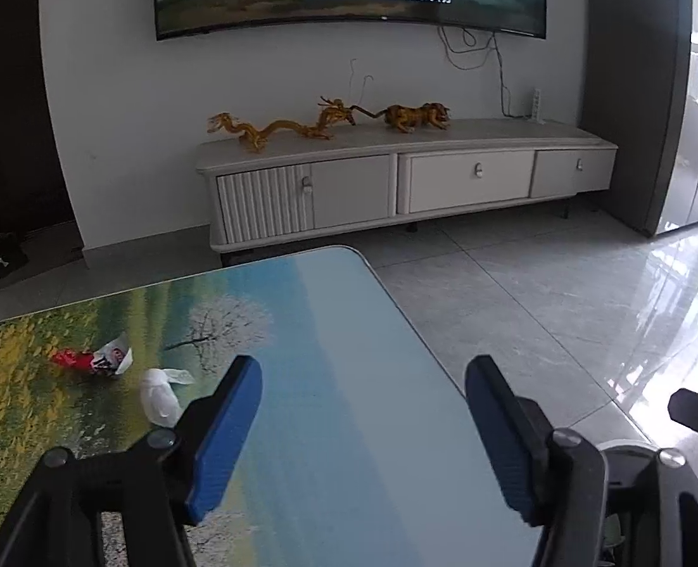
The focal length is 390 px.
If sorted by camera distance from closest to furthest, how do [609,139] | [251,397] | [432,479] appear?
1. [251,397]
2. [432,479]
3. [609,139]

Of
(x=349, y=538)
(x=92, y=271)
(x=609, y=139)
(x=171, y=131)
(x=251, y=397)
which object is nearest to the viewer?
(x=251, y=397)

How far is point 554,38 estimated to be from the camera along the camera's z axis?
4.559 ft

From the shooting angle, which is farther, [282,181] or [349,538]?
[282,181]

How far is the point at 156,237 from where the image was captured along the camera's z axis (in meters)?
1.41

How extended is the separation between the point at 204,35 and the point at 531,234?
4.843 ft

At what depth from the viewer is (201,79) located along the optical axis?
1.12 metres

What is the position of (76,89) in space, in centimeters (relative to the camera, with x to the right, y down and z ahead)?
(-98.0, -66.3, 99.8)

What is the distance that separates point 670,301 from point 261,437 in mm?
1485

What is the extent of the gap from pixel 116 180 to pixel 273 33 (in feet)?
2.56

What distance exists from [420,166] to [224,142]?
688mm

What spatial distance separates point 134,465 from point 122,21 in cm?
143.9

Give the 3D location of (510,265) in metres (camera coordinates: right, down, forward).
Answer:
(0.580, -0.059, 1.314)

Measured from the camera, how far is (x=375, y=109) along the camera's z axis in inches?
53.49

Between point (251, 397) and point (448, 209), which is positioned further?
point (448, 209)

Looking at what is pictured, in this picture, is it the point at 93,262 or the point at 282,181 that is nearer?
the point at 282,181

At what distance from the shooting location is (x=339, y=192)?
122.1cm

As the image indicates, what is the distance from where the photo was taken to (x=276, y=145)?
1.18 metres

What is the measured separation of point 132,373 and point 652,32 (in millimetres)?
2072

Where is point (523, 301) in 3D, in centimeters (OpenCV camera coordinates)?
(55.0, 6.2, 114.4)

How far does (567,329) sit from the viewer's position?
1019mm

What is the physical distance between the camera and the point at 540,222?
5.226 feet

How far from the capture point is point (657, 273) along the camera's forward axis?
4.027 feet
